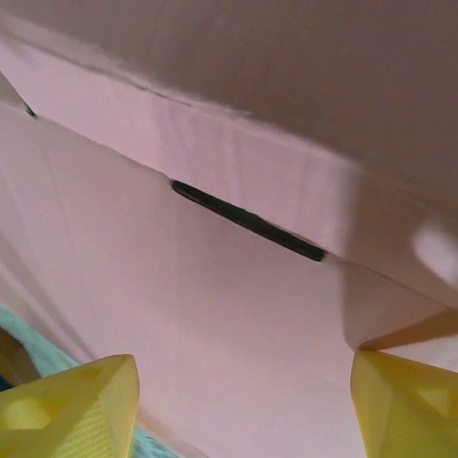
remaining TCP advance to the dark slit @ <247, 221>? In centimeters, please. 0.8
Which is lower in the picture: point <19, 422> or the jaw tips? Point <19, 422>.
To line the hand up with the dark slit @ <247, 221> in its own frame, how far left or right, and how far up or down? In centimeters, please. right: 0.1 / up: 3.7
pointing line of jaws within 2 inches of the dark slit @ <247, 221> Yes.
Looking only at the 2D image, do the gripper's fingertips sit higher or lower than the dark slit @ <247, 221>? Lower.
